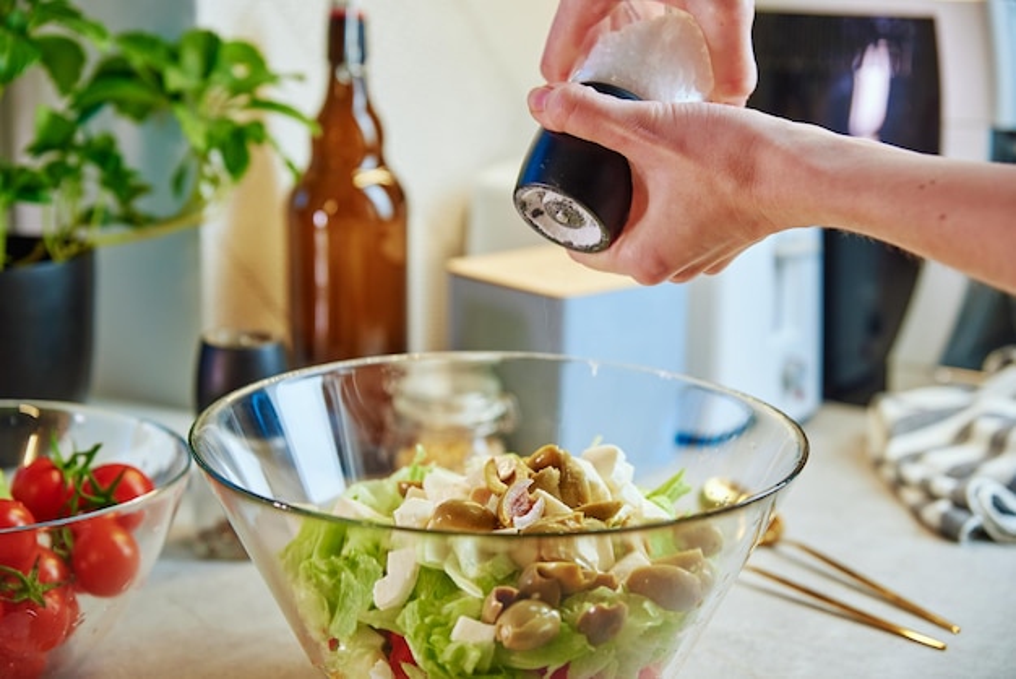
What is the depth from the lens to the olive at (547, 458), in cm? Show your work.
Edge pixels: (526, 462), (568, 454)
Real size across the line of sight ≈ 2.6 cm
Size in the image = √((568 − 526)² + (462 − 454)²) = 43 px
Focal length ≈ 1330 px
Depth = focal length × real size / size in the image = 1330 × 2.6 / 43 = 80.4 cm
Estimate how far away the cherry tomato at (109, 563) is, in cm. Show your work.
Edge pixels: (105, 518), (105, 598)
Real size across the line of sight ≈ 5.0 cm
Size in the image = 598 − 518 = 80 px
Depth = focal length × real size / size in the image = 1330 × 5.0 / 80 = 83.1 cm
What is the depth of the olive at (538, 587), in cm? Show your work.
Edge pixels: (545, 563), (545, 603)
Real size across the line of sight ≈ 2.0 cm
Size in the image = 603 − 563 = 40 px
Depth = focal length × real size / size in the image = 1330 × 2.0 / 40 = 66.5 cm
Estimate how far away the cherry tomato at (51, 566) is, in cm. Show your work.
Edge pixels: (49, 549), (49, 583)
Real size across the line of sight ≈ 2.1 cm
Size in the image = 583 − 549 = 34 px
Depth = focal length × real size / size in the image = 1330 × 2.1 / 34 = 82.1 cm
